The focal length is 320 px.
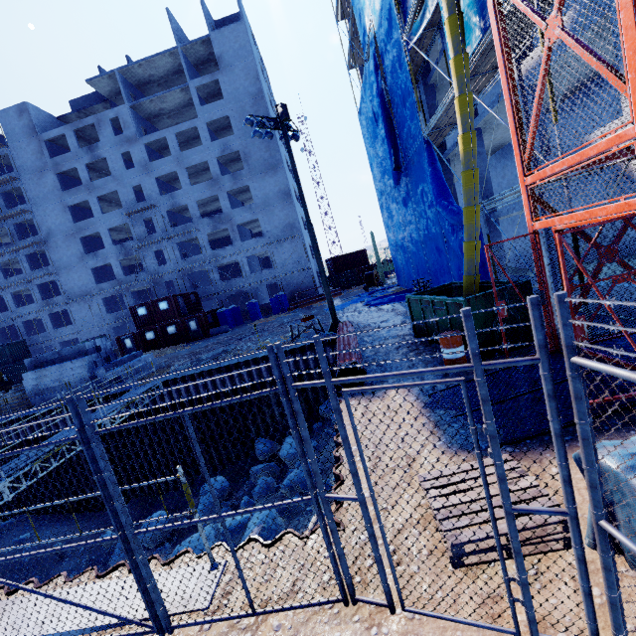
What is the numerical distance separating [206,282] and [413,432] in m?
45.0

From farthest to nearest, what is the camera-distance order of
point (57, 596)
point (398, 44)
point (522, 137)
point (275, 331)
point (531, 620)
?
point (275, 331), point (398, 44), point (522, 137), point (57, 596), point (531, 620)

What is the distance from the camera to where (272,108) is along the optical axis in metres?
43.6

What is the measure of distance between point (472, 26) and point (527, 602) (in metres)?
12.1

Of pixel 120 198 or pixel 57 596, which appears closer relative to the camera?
pixel 57 596

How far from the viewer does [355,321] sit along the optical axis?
18609mm

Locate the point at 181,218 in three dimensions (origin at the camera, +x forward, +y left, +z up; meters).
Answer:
(43.84, 18.84, 13.77)

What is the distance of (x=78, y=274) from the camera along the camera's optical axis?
41.2 metres

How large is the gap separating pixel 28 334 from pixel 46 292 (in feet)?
20.1

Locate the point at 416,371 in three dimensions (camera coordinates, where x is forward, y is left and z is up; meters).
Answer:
(2.37, -0.74, -0.40)

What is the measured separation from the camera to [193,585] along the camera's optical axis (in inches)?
152

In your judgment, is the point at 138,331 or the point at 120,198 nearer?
the point at 138,331

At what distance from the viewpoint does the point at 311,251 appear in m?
46.2

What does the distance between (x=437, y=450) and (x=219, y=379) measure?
13.6 m

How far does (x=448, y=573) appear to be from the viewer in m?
3.21

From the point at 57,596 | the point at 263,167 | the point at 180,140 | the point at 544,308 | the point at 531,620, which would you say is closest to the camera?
the point at 531,620

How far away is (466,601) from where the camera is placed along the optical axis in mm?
2697

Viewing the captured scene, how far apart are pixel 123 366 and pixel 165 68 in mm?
39763

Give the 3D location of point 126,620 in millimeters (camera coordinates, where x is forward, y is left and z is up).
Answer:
(3371, 2028, -3208)

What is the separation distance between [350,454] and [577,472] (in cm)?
330

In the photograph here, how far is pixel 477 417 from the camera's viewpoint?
5.69 metres

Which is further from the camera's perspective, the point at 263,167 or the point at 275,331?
the point at 263,167

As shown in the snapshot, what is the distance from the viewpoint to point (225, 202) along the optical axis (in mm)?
38531
